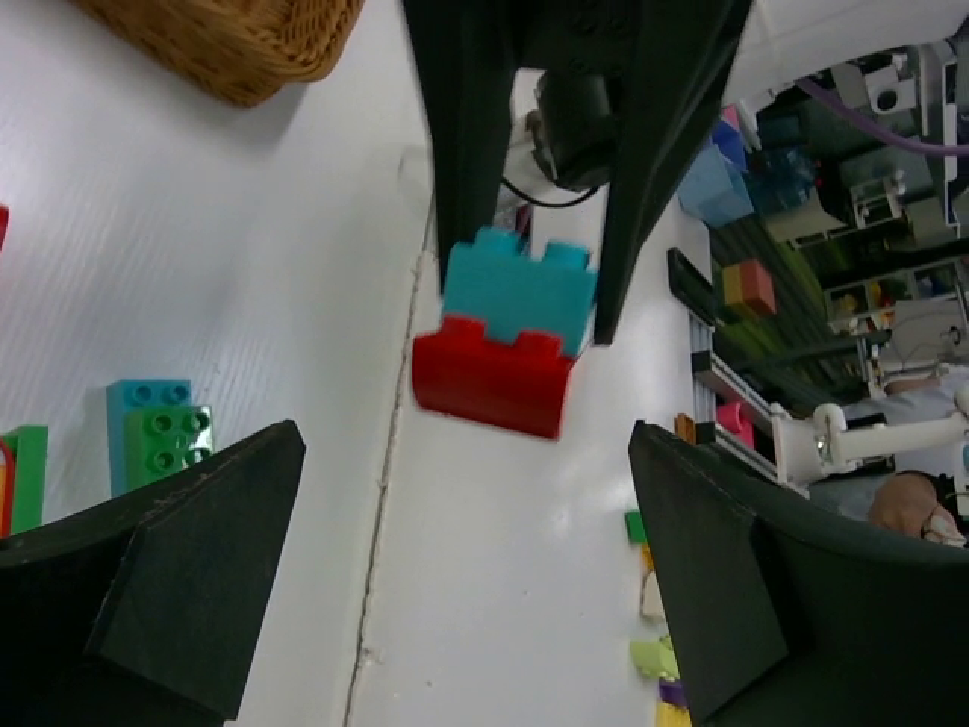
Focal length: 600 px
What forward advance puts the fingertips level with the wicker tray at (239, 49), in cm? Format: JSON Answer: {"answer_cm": 24.6}
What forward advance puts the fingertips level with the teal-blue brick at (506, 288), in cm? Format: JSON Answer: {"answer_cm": 1.2}
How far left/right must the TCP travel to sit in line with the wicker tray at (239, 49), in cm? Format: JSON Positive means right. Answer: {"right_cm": -12.3}
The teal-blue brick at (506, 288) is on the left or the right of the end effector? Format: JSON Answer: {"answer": "right"}
